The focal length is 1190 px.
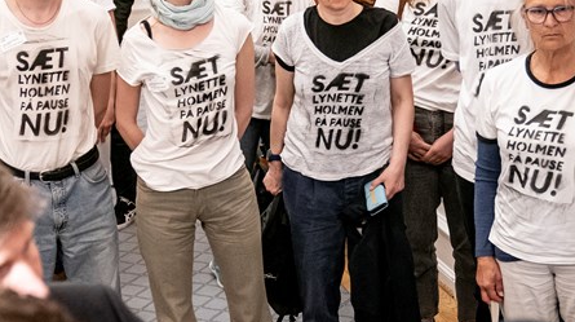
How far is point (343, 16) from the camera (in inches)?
161

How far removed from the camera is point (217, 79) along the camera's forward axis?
13.2 feet

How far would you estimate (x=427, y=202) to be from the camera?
4.58m

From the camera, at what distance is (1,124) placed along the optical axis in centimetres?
409

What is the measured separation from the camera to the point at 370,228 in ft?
13.7

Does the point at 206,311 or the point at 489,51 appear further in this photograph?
the point at 206,311

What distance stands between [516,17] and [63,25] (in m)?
1.51

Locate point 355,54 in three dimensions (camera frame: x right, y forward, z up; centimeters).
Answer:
(23, 404, 36)

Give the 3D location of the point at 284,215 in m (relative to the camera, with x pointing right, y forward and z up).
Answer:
(-0.01, 4.48, -0.21)

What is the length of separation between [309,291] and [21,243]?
2.49 metres

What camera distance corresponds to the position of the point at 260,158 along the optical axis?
4.99m

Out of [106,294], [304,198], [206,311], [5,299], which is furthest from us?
[206,311]

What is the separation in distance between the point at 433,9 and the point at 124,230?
99.4 inches

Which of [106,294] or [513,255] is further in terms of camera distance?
[513,255]

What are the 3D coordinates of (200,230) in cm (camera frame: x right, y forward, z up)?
(-47, 646, -38)

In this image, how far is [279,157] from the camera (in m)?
4.35

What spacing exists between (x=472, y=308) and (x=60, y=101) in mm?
1762

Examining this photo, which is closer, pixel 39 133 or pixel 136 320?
pixel 136 320

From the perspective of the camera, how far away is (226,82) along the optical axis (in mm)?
4044

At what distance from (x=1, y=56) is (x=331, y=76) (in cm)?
111

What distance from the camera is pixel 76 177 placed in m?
4.11

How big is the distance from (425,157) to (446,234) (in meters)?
0.92

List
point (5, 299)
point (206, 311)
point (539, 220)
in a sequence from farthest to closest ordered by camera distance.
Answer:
point (206, 311) > point (539, 220) > point (5, 299)
